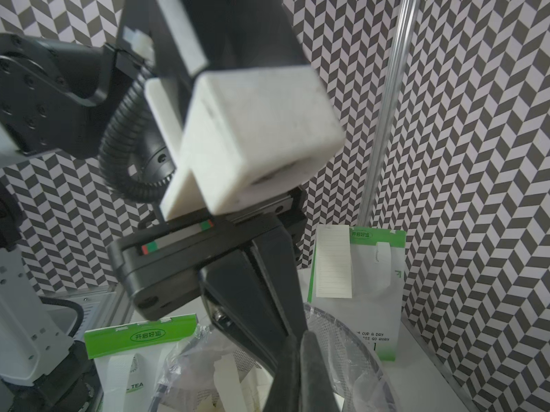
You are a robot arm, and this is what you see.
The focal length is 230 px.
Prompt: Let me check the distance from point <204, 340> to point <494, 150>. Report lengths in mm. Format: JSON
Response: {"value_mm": 547}

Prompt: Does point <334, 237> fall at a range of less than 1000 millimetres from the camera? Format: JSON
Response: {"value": true}

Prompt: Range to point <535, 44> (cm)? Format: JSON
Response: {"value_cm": 34.3}

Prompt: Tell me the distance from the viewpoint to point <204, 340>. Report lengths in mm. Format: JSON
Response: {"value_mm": 280}

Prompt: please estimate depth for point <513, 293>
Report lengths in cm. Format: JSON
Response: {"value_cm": 37.1}

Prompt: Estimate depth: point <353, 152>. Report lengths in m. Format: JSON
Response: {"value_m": 0.701}

